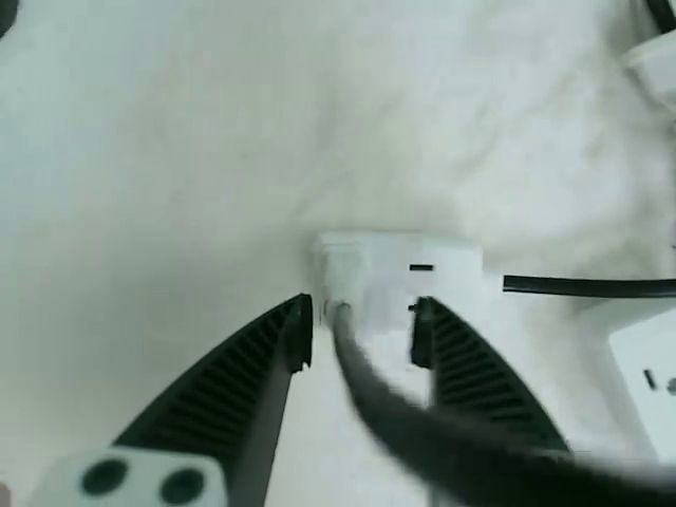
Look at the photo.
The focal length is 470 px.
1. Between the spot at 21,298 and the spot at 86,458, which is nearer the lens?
spot at 86,458
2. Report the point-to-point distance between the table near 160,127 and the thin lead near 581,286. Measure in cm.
13.9
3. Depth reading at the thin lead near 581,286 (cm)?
15.1
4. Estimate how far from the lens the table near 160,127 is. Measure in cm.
14.4
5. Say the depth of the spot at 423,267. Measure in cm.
14.8
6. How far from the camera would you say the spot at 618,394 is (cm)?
14.5
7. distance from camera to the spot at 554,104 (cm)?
14.4
